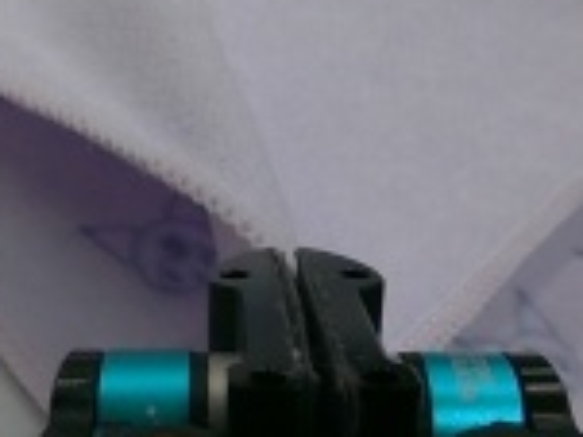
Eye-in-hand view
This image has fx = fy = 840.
Q: How far does the camera sit from point column 538, row 407? Roughly is fine.
A: Approximately 84 mm
Q: I want the depth gap: how far behind point column 472, row 280 is the lilac towel @ column 391, row 32? Roughly is fine.
A: Approximately 51 mm
Q: What depth does the camera see point column 445, row 392 at? Roughly is fine.
A: Approximately 83 mm
Q: Tell me which of point column 326, row 404 and point column 480, row 222 sits nearer to the lens.
A: Point column 326, row 404
Q: Estimate the distance between the camera and point column 140, row 67. Roughly is fine.
A: Approximately 164 mm
Q: Can you tell how far point column 110, row 48 is from the camera? Roughly is fine.
A: Approximately 168 mm
Q: Can you measure point column 538, row 407 to point column 140, row 67? Roughly is fine.
A: Approximately 108 mm
